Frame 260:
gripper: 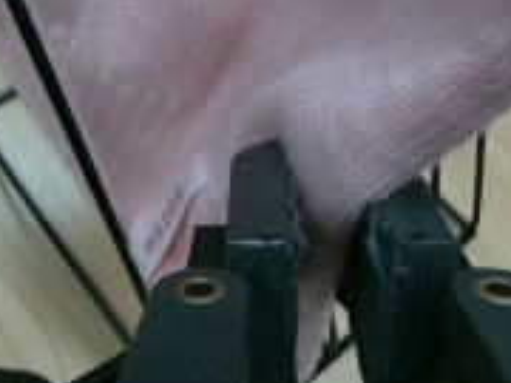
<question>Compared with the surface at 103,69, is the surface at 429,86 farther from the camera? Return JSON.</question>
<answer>{"estimate": false}</answer>
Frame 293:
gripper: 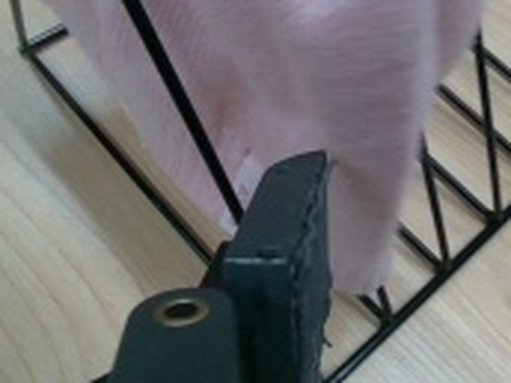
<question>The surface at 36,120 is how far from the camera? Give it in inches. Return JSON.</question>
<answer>{"estimate_in": 11}</answer>
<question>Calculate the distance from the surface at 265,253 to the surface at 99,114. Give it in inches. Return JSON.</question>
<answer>{"estimate_in": 9}</answer>
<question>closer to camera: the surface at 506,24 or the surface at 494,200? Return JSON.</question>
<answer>{"estimate": "surface at 494,200"}</answer>
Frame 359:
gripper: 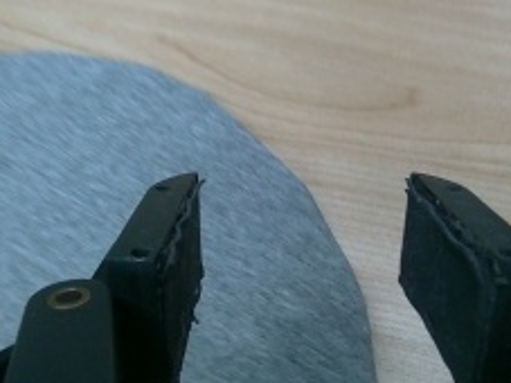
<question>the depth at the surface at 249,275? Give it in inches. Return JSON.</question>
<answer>{"estimate_in": 6}</answer>
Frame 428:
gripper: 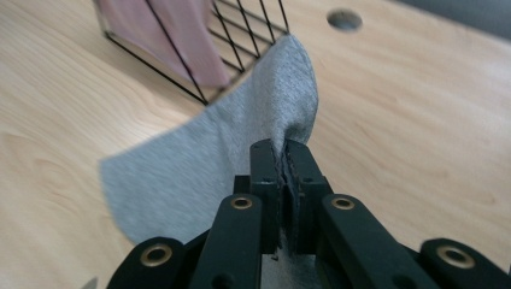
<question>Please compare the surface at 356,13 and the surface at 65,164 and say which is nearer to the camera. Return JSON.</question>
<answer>{"estimate": "surface at 65,164"}</answer>
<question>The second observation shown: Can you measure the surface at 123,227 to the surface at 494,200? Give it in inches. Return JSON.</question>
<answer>{"estimate_in": 6}</answer>
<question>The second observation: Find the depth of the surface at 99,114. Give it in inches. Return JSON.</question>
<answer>{"estimate_in": 11}</answer>
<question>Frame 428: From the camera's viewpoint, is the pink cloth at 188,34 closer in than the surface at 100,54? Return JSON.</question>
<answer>{"estimate": true}</answer>
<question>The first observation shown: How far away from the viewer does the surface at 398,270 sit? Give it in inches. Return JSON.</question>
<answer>{"estimate_in": 3}</answer>
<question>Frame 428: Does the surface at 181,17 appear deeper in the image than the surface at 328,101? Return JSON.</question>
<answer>{"estimate": false}</answer>
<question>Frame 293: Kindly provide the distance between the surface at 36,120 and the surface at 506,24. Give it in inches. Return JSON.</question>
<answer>{"estimate_in": 8}</answer>
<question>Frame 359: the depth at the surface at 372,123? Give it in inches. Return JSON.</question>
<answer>{"estimate_in": 7}</answer>
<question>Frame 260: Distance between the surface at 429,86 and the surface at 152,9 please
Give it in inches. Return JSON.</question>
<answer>{"estimate_in": 3}</answer>
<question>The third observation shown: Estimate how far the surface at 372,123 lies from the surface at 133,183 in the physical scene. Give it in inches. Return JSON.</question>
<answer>{"estimate_in": 3}</answer>
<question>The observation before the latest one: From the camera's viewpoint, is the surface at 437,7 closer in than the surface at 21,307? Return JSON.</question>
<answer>{"estimate": false}</answer>
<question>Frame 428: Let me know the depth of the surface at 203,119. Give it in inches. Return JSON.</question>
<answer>{"estimate_in": 11}</answer>
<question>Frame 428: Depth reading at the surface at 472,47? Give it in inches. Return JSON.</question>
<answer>{"estimate_in": 13}</answer>
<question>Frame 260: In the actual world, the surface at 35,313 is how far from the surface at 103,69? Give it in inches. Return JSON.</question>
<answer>{"estimate_in": 5}</answer>
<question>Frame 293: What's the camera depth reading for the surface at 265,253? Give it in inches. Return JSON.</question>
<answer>{"estimate_in": 3}</answer>
